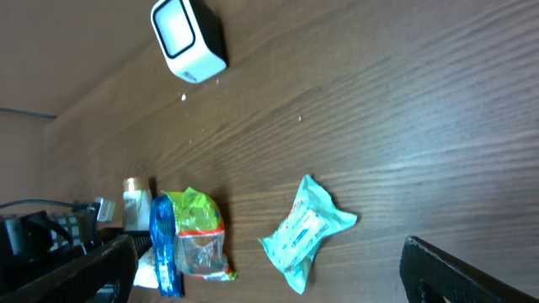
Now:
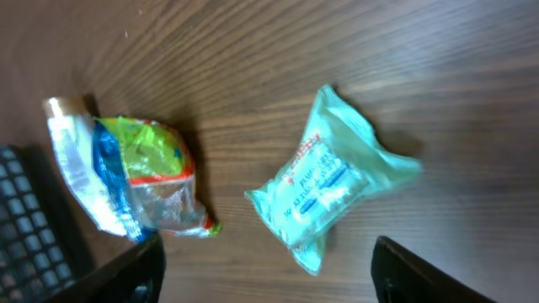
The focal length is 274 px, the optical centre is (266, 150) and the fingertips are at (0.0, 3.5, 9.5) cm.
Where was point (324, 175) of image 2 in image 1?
[305, 222]
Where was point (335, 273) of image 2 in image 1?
out of view
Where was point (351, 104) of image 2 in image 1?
[320, 185]
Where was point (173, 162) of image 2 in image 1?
[212, 220]
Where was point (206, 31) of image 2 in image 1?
[242, 143]
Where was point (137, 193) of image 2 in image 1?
[183, 242]
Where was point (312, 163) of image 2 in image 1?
[299, 216]
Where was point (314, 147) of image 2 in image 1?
[300, 207]
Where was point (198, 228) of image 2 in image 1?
[221, 272]
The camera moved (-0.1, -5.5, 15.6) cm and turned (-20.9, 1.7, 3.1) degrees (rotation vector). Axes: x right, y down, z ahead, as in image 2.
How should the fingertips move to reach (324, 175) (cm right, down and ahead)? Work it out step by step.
Match in image 1: (305, 222)
Lens distortion: small
Without the rotation = (305, 222) rotated by (20.9, -1.7, -3.1) degrees = (297, 118)
Shift in y = 118 - 175 = -57 px
Pixels from centre = 118 - 150 = -32 px
Depth = (focal length · move down - pixels from centre · move ahead) / shift = (274 · (-5.5) - (-32) · 15.6) / (-57) = (-1507 - (-499.2)) / (-57) = -1007.8 / (-57) = 17.7 cm
Right of the camera = (x - centre x) · depth / focal length = (324 - 266) · 17.7 / 274 = 3.7 cm
Down from the camera = (y - centre y) · depth / focal length = (175 - 150) · 17.7 / 274 = 1.6 cm
Offset = (right, down, depth) - fingertips = (3.7, 1.6, 17.7) - (0.0, 3.5, 9.5) = (3.7, -1.9, 8.2) cm
Between the fingers? no
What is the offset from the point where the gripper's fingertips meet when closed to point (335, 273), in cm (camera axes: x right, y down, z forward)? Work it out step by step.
Match in image 1: out of view, so can't triangulate
Estimated depth ≈ 24.7 cm
Right of the camera ≈ 6.2 cm
Down from the camera ≈ 11.3 cm
Offset = (right, down, depth) - fingertips = (6.2, 11.3, 24.7) - (0.0, 3.5, 9.5) = (6.2, 7.8, 15.2) cm
Between the fingers? no
